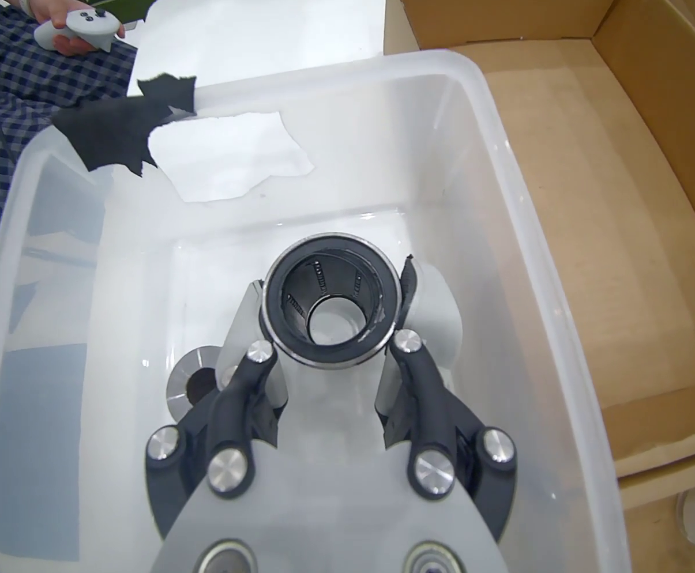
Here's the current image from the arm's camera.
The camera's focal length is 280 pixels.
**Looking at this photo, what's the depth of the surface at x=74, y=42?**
The camera is 33.0 centimetres from the surface at x=74, y=42.

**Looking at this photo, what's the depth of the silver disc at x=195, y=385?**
The camera is 12.3 centimetres from the silver disc at x=195, y=385.

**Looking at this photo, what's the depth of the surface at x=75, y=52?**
The camera is 34.8 centimetres from the surface at x=75, y=52.

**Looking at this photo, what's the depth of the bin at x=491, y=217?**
The camera is 9.8 centimetres from the bin at x=491, y=217.

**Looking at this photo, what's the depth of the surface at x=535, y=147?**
The camera is 20.4 centimetres from the surface at x=535, y=147.

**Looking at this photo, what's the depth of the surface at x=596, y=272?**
The camera is 17.5 centimetres from the surface at x=596, y=272.

